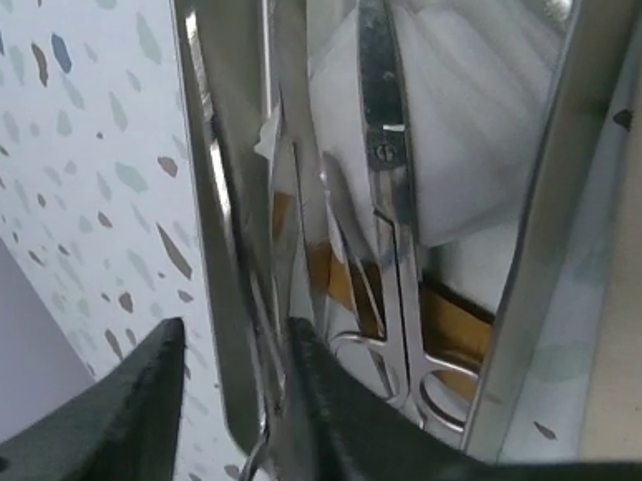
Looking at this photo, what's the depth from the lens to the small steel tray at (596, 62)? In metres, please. 0.105 metres
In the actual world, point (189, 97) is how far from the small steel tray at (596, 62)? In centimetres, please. 9.7 centimetres
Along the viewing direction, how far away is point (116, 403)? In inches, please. 3.5 inches
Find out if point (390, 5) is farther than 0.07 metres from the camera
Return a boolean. true
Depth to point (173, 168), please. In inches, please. 9.0 inches
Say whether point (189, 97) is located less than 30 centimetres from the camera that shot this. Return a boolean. true
